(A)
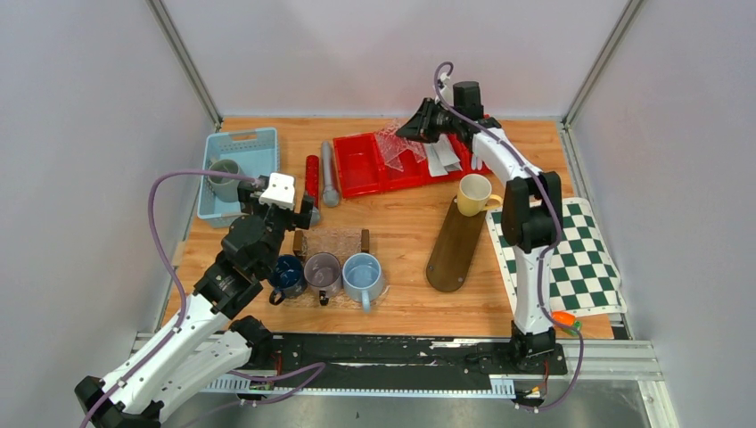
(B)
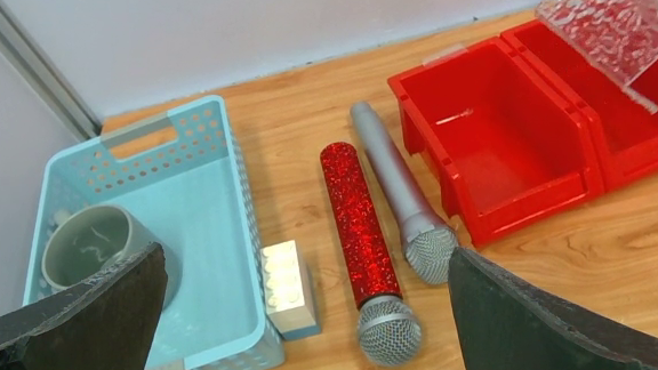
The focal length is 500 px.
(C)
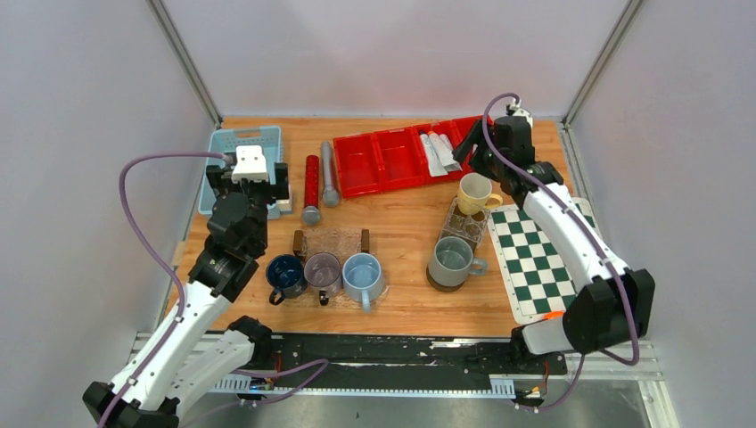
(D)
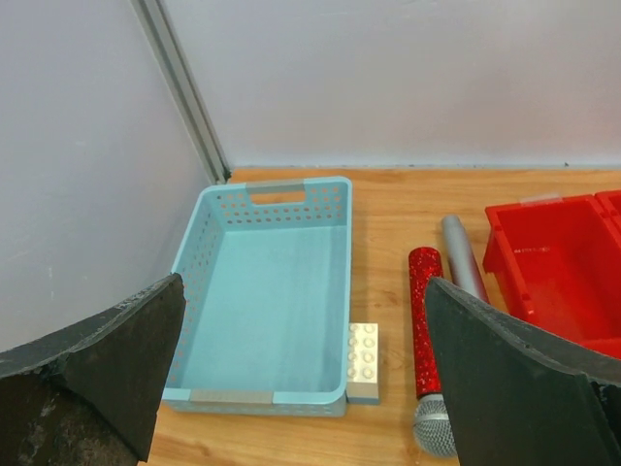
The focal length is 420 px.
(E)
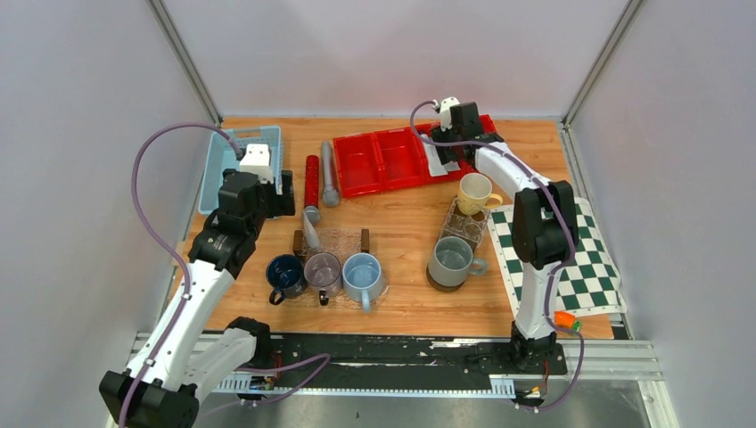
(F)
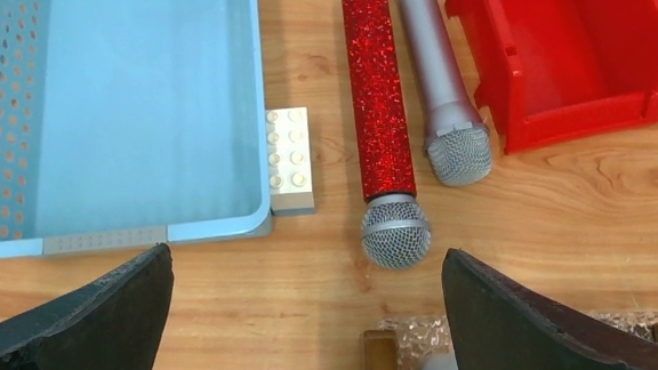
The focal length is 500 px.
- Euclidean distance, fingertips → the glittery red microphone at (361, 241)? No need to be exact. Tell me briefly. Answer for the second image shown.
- 11 in, roughly.
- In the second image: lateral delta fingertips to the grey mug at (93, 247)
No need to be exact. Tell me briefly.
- Something like 8 in left.
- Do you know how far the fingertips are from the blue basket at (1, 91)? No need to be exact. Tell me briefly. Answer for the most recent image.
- 14 in away.
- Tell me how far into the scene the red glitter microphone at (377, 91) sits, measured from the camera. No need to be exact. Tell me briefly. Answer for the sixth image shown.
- I'd say 15 in.
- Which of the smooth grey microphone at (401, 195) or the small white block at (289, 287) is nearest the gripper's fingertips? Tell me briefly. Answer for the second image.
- The nearer one: the small white block.
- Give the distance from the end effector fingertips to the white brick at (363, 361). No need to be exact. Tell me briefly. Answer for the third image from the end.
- The fingertips are 11 in from the white brick at (363, 361).
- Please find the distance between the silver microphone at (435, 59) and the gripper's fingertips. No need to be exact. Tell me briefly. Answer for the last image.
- The gap is 11 in.
